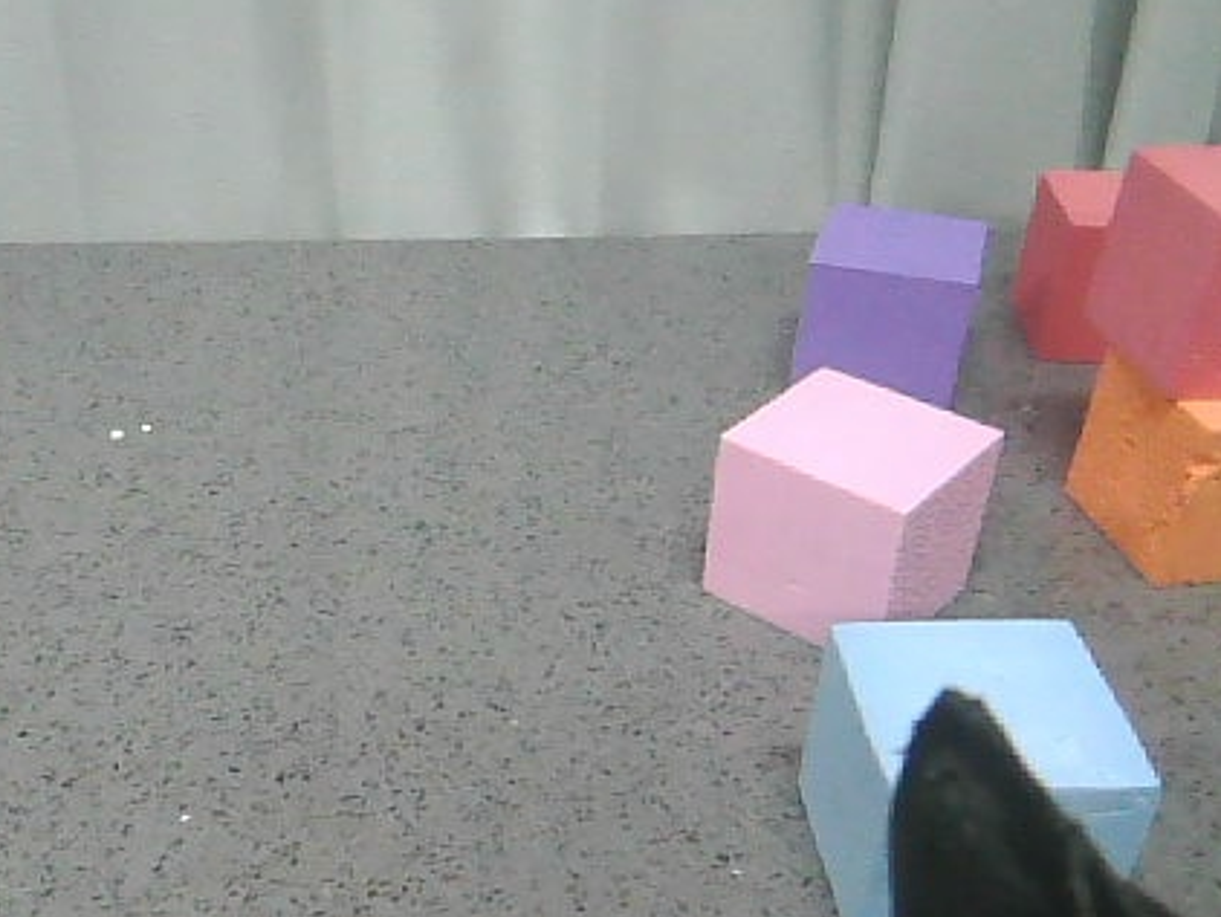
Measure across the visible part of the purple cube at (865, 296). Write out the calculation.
True size ≈ 5.9 cm
Endpoints: (808, 287), (970, 315)
Size in the image = √((970 - 808)² + (315 - 287)²) = 164 px
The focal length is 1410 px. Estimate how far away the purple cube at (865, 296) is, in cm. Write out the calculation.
Distance from the camera = focal length × true size / size in the image = 1410 × 5.9 / 164 = 50.7 cm
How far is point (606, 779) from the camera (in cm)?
39.9
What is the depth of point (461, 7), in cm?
64.9
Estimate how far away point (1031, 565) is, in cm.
47.7
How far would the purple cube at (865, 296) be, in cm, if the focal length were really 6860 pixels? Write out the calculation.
Distance from the camera = focal length × true size / size in the image = 6860 × 5.9 / 164 = 246.8 cm
